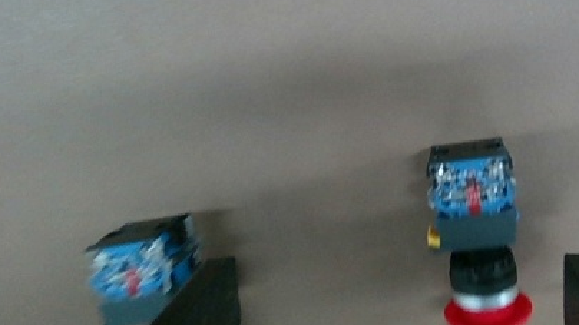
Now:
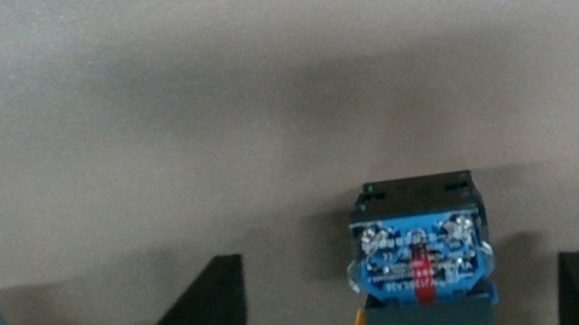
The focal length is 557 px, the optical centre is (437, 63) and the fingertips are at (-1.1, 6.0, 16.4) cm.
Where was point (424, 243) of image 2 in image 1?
[474, 177]
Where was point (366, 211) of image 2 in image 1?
[437, 159]
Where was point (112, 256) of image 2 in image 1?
[266, 192]
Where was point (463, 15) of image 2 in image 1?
[496, 35]
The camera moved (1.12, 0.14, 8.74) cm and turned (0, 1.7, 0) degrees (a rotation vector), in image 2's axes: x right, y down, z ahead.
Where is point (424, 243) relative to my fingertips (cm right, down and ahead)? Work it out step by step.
Same point in image 1: (474, 177)
Lens distortion: small
With the camera's turn undone = (474, 177) rotated by (0, -1.7, 0) degrees = (457, 177)
Parallax in y = 177 - 243 = -66 px
Pixels from centre = 177 - 63 = 114 px
Depth = (focal length * move down - pixels from centre * move ahead) / parallax = (557 * 0.14 - 114 * 8.74) / (-66) = (77.98 - 996.36) / (-66) = -918.38 / (-66) = 13.9 cm
Right of the camera = (x - centre x) * depth / focal length = (424 - 437) * 13.9 / 557 = -0.3 cm
Down from the camera = (y - centre y) * depth / focal length = (243 - 63) * 13.9 / 557 = 4.5 cm
Offset = (right, down, depth) - fingertips = (-0.3, 4.5, 13.9) - (-1.1, 6.0, 16.4) = (0.8, -1.5, -2.5) cm
If I closed now, would that point be between the fingertips? maybe
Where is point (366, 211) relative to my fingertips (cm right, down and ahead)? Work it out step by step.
Same point in image 1: (437, 159)
Lens distortion: small
With the camera's turn undone = (437, 159) rotated by (0, -1.7, 0) degrees = (420, 159)
Parallax in x = 420 - 366 = 54 px
Pixels from centre = 420 - 437 = -17 px
Depth = (focal length * move right - pixels from centre * move ahead) / parallax = (557 * 1.12 - (-17) * 8.74) / 54 = (623.84 - (-148.58)) / 54 = 772.42 / 54 = 14.3 cm
Right of the camera = (x - centre x) * depth / focal length = (366 - 437) * 14.3 / 557 = -1.8 cm
Down from the camera = (y - centre y) * depth / focal length = (211 - 63) * 14.3 / 557 = 3.8 cm
Offset = (right, down, depth) - fingertips = (-1.8, 3.8, 14.3) - (-1.1, 6.0, 16.4) = (-0.7, -2.2, -2.1) cm
If I closed now, would that point be between the fingertips? no
